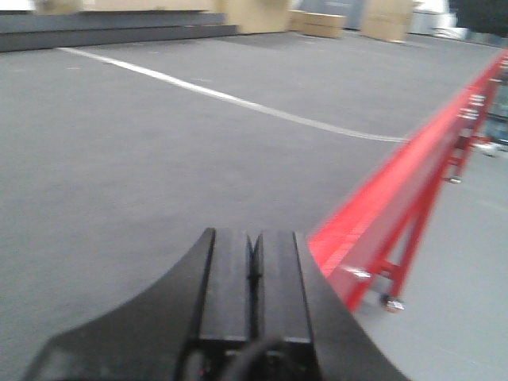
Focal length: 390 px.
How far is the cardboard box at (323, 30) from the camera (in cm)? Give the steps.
True span ≈ 18.7 cm
Edges: (302, 28), (341, 33)
Span in the image = √((341 − 302)² + (33 − 28)²) = 39 px
Depth = focal length × true span ÷ span in the image = 390 × 18.7 ÷ 39 = 187.0 cm
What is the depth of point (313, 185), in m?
0.479
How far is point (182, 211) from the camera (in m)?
0.395
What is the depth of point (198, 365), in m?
0.076
